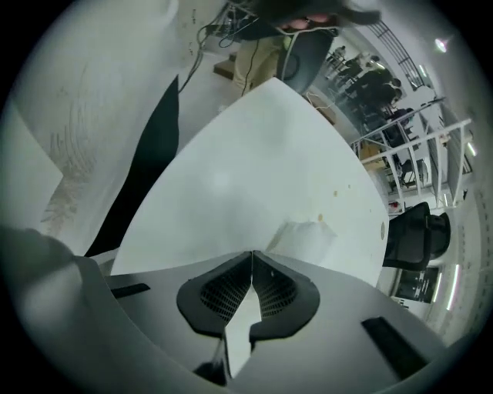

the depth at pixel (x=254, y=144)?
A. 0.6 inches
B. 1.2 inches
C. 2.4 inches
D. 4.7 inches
D
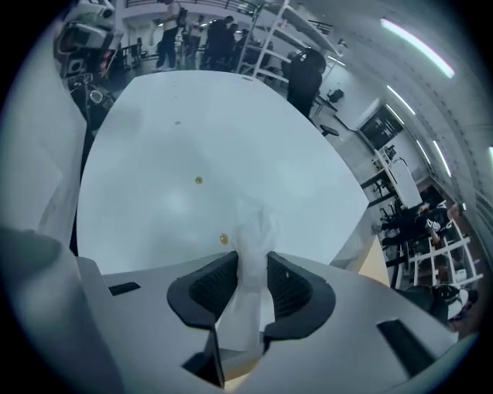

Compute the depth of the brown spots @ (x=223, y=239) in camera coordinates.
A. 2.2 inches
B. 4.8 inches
B
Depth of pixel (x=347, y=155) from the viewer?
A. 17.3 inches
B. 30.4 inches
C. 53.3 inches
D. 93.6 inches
D
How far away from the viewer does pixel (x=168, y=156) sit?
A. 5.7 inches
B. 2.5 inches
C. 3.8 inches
A
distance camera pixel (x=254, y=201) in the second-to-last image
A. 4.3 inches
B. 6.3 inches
A
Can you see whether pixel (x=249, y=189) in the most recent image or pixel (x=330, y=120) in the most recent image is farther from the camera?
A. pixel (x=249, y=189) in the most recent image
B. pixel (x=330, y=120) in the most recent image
B
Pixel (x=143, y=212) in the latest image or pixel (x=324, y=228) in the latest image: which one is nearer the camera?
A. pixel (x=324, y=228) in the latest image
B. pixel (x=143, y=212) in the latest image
B
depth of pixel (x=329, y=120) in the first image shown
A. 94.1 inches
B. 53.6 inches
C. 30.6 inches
B
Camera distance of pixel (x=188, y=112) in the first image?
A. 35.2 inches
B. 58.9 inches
A
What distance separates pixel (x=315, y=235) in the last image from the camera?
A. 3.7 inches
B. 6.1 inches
B
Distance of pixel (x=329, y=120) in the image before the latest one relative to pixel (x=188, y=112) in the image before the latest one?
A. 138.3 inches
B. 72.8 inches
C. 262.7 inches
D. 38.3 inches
B
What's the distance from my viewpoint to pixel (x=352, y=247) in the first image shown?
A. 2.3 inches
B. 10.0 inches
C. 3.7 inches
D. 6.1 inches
D
